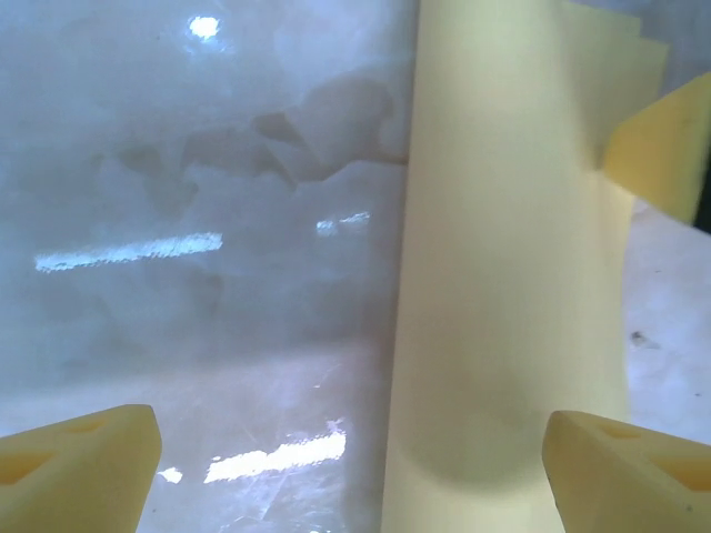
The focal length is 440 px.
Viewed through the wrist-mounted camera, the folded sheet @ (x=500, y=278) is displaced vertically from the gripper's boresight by 11 mm up.
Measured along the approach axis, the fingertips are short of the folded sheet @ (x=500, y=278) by 49 mm.
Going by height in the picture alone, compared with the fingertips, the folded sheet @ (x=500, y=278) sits higher.
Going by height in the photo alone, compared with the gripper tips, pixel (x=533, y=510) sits lower.
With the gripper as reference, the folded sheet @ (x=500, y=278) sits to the right.
